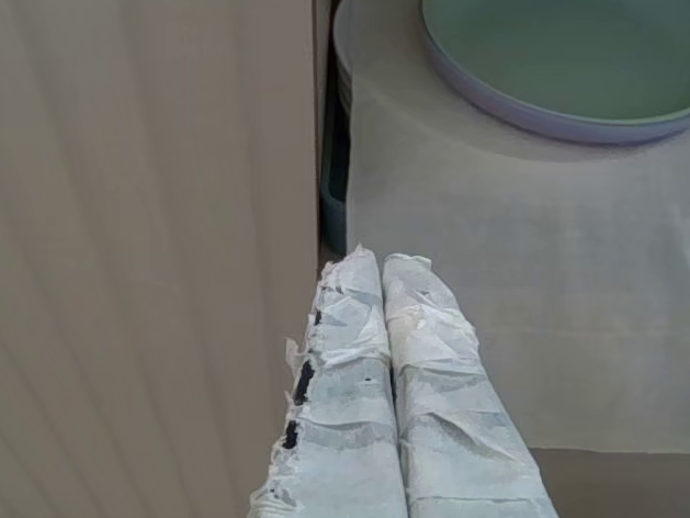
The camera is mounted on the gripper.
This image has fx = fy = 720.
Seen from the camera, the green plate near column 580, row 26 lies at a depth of 48.7 centimeters.
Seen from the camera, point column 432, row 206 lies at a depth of 39.5 centimeters.
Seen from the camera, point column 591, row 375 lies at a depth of 44.5 centimeters.
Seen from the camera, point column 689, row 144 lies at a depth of 41.6 centimeters.
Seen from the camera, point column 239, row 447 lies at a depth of 52.0 centimeters.
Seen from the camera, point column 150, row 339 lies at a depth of 43.2 centimeters.
